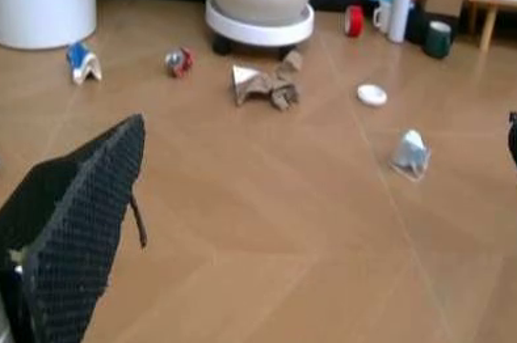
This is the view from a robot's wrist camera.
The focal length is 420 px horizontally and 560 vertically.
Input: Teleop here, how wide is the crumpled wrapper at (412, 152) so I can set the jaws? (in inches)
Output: about 3.2 in
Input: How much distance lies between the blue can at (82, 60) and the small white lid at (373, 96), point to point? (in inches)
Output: about 34.9 in
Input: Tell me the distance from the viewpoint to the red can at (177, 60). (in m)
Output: about 1.299 m
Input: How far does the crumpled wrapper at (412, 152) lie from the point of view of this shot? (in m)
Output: about 1.048 m
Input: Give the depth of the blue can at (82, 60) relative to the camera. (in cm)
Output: about 123.6 cm
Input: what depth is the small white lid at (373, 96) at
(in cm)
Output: about 133.3 cm
